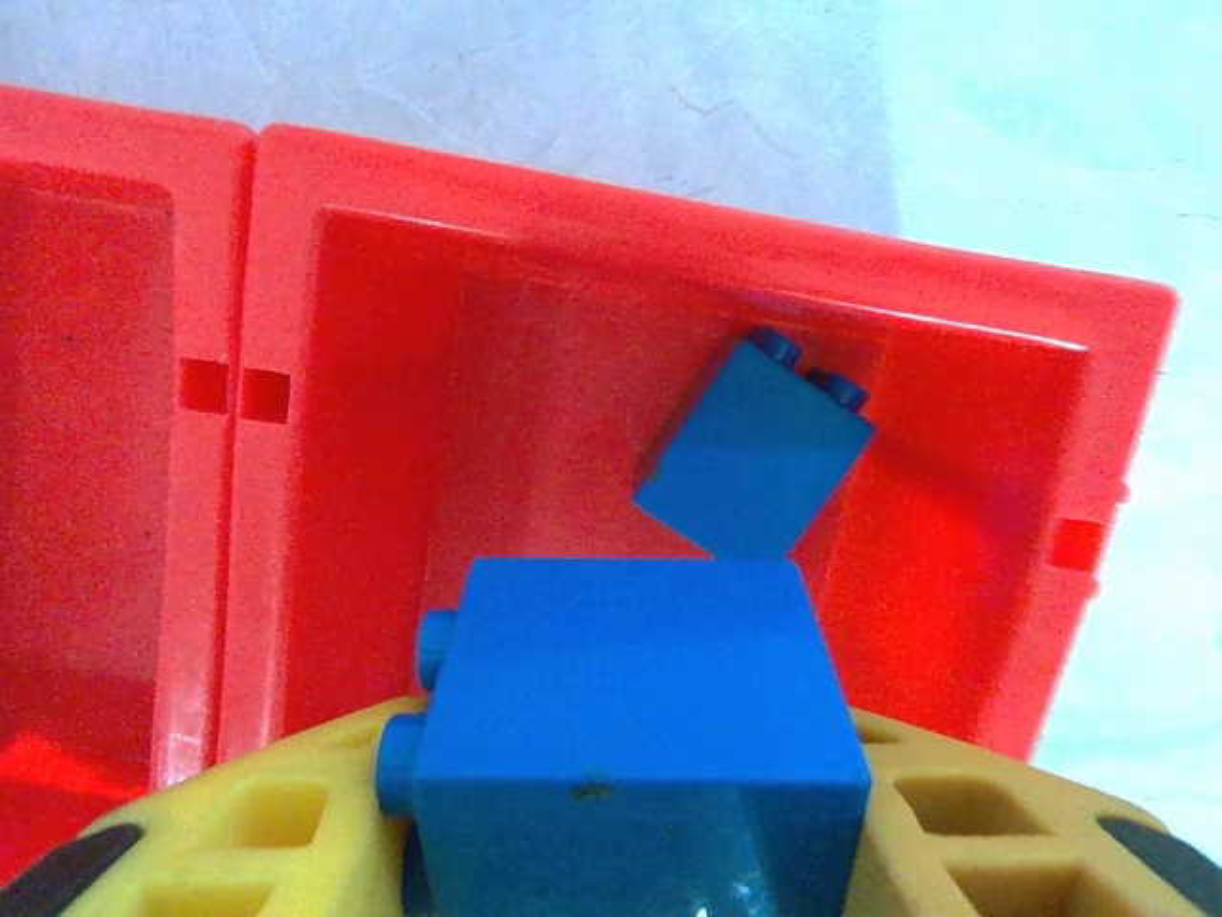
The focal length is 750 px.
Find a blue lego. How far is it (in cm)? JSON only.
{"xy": [634, 744], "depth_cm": 6.5}
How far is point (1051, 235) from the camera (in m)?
0.166
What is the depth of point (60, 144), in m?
0.097
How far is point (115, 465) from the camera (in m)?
0.183
